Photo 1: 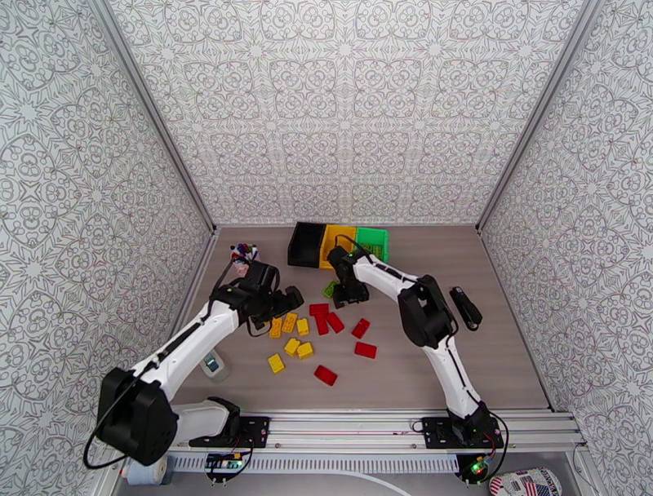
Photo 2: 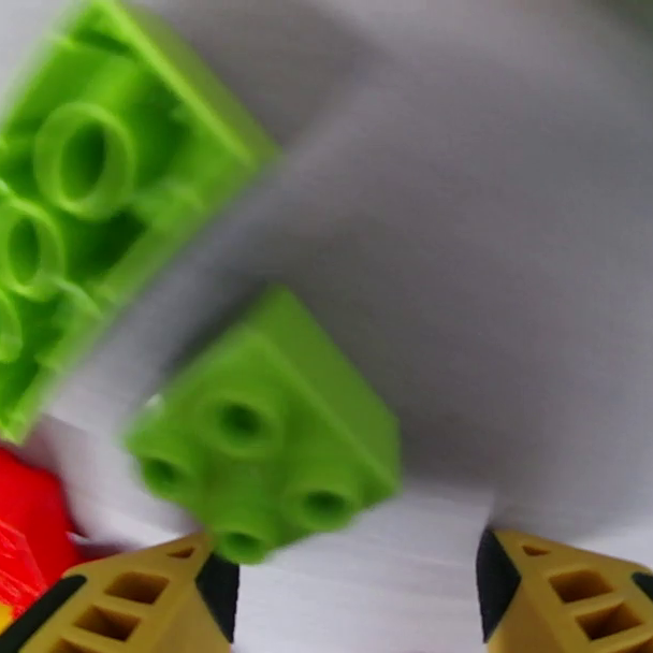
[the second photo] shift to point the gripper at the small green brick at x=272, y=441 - 0.5 inches left, then 1.9 inches up
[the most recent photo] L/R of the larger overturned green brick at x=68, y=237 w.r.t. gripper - left
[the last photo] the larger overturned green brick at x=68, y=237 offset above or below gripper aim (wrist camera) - 2.9 inches up
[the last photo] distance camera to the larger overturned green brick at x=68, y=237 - 1.8 inches
